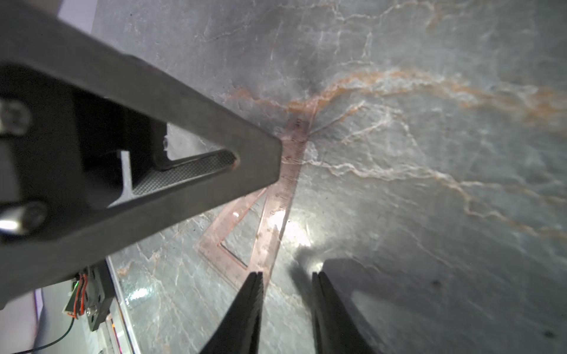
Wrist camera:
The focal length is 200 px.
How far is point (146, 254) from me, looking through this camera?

It's 19.7 cm away.

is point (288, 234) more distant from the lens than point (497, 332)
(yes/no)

Yes.

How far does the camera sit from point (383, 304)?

8.3 cm.

